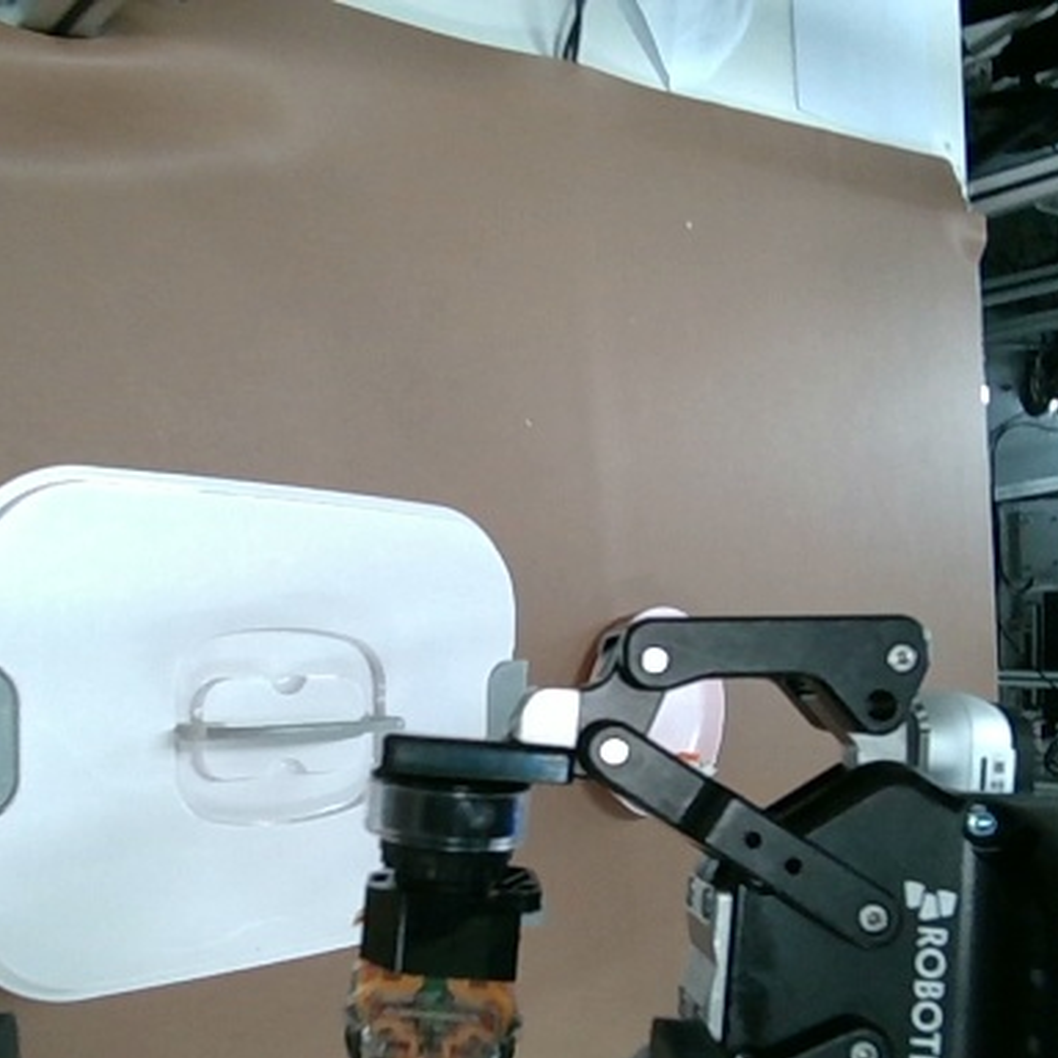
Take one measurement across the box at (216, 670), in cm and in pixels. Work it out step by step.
True size ≈ 23.7 cm
Edge pixels: (216, 480), (216, 973)
Apparent size = 973 - 480 = 493 px
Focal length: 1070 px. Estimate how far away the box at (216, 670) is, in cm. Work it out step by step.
Depth = focal length × true size / apparent size = 1070 × 23.7 / 493 = 51.4 cm
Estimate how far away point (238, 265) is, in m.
0.682
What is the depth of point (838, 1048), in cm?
21.1
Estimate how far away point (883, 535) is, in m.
1.206
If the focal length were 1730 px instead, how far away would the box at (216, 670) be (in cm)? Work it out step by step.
Depth = focal length × true size / apparent size = 1730 × 23.7 / 493 = 83.2 cm
